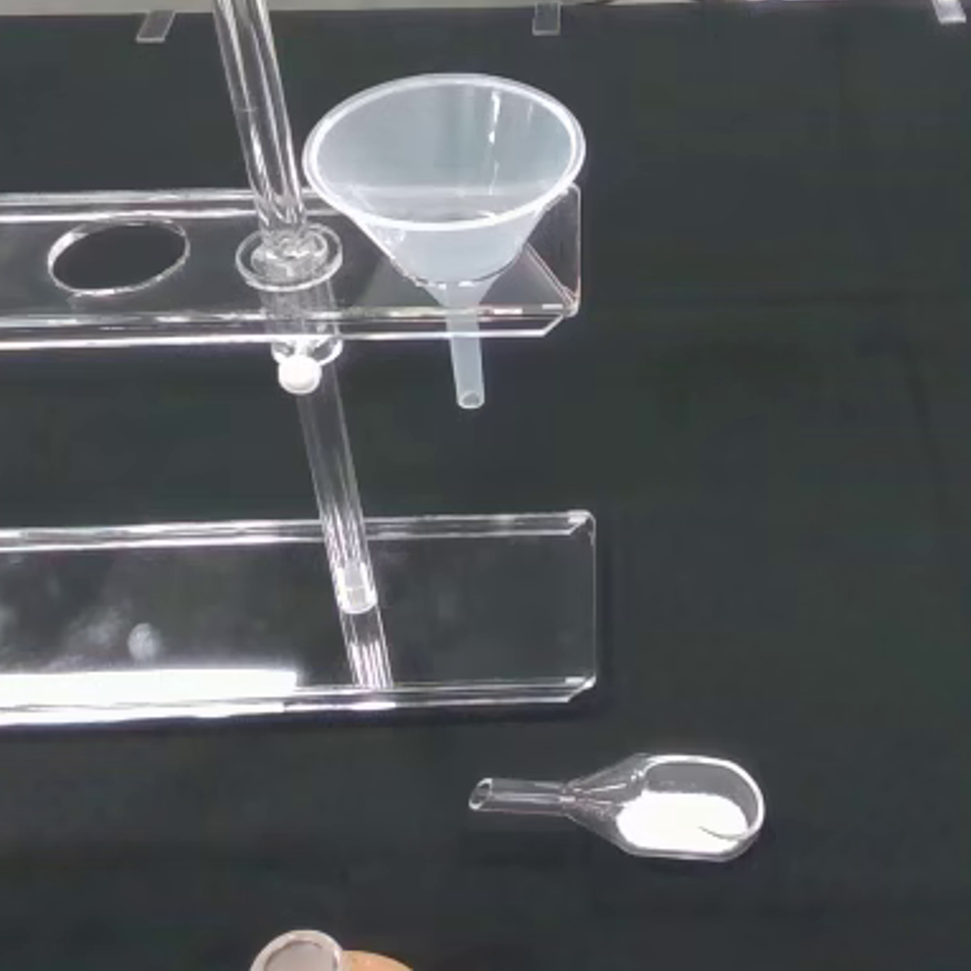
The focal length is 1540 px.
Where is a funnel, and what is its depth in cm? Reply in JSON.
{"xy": [444, 176], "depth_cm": 52.5}
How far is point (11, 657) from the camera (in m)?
0.62
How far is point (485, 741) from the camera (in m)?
0.59
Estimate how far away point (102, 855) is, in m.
0.56
